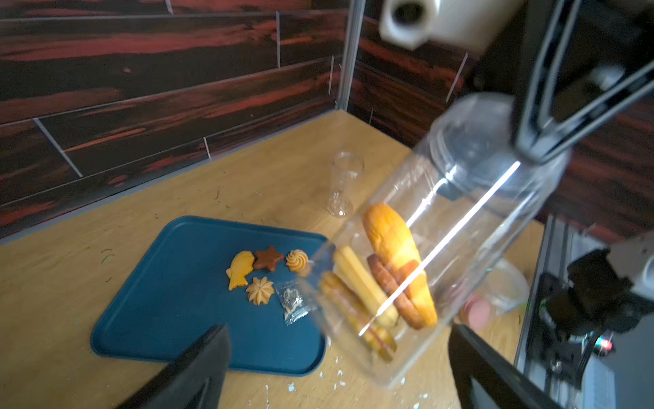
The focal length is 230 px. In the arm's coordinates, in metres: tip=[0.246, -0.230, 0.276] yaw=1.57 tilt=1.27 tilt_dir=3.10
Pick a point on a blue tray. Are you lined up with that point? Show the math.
Blue tray: pixel (159, 301)
Where the gripper would land, going straight down: below the image
Error right in the image ≈ -0.229 m
Error up in the image ≈ 0.122 m
Image right, in the arm's axes = (cos(yaw), sin(yaw)) = (cos(1.57), sin(1.57)) = (0.001, 1.000)
Image up, in the arm's axes = (-sin(yaw), cos(yaw)) = (-1.000, 0.001)
Move = error right × image right + error up × image up = -0.229 × (0.001, 1.000) + 0.122 × (-1.000, 0.001) = (-0.122, -0.229) m
Target = tip + move = (0.246, -0.230) + (-0.122, -0.229) = (0.124, -0.459) m
Length of the move = √((-0.122)² + (-0.229)²) = 0.259 m
Lined up (within 0.02 m)? 0.259 ≥ 0.02, so no
